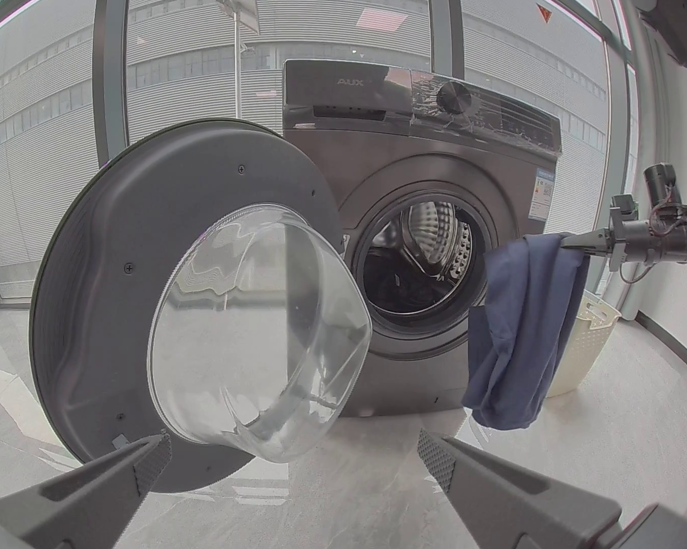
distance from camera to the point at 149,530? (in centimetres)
29.8
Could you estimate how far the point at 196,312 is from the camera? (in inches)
7.9
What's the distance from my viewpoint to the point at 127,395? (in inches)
5.7
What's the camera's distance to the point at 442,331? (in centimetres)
61.8
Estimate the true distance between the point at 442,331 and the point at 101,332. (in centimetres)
64.1
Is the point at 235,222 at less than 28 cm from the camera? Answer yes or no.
yes
